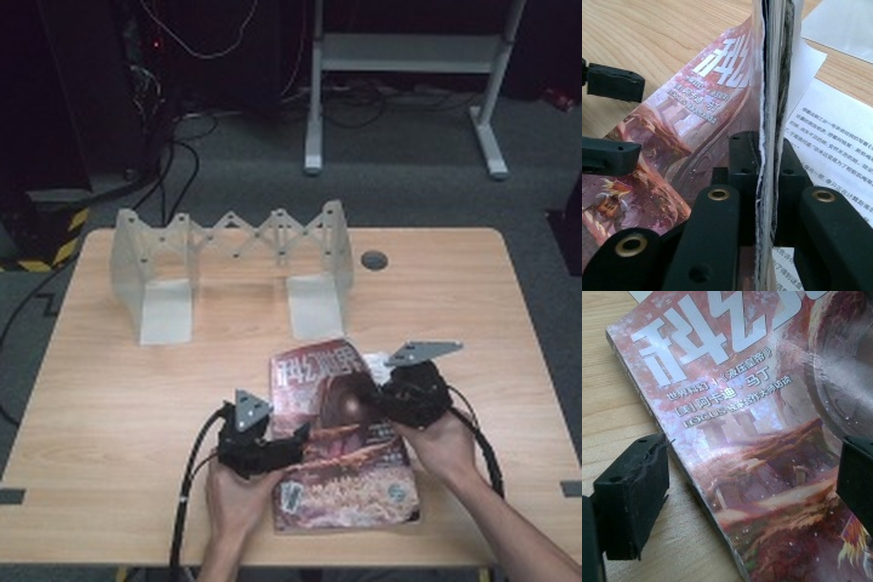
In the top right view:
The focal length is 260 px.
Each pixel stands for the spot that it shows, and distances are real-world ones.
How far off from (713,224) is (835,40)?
210mm

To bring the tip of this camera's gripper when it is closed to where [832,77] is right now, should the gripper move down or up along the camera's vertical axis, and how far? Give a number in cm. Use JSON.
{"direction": "up", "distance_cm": 5.9}

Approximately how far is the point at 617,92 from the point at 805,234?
0.611 feet

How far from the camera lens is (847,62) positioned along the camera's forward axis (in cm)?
20.3

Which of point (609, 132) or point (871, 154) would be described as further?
point (609, 132)

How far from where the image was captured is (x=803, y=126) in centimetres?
18.2

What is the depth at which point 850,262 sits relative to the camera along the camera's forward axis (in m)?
0.049

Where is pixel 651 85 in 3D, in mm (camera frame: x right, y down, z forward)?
(-66, -52, 231)

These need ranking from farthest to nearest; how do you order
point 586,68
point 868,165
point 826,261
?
point 586,68 → point 868,165 → point 826,261

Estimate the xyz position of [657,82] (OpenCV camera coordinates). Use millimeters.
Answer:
(-61, -54, 231)

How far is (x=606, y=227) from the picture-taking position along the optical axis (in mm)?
167

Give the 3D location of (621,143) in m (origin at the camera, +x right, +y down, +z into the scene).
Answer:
(-0.066, -0.001, 0.165)

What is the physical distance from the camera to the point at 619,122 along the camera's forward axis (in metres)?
0.217

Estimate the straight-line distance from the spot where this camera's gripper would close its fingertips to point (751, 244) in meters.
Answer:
0.040

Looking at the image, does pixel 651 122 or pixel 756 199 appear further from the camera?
pixel 651 122

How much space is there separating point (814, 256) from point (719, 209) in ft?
0.088

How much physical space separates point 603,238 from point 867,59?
0.225m

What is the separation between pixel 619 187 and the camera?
0.588ft

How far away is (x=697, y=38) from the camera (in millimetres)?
251

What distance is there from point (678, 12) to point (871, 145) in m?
0.230

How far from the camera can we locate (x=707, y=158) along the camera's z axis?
179 mm

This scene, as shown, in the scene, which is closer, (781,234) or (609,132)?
(781,234)

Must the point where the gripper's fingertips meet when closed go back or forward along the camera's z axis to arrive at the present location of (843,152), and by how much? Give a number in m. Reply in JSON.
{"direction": "forward", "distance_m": 0.055}

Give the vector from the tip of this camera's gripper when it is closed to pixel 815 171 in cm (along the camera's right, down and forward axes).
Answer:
(4.4, 1.0, 5.3)

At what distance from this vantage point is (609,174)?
168mm

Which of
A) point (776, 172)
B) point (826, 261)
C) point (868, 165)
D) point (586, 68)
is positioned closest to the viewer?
point (826, 261)

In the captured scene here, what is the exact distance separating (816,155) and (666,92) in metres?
0.129
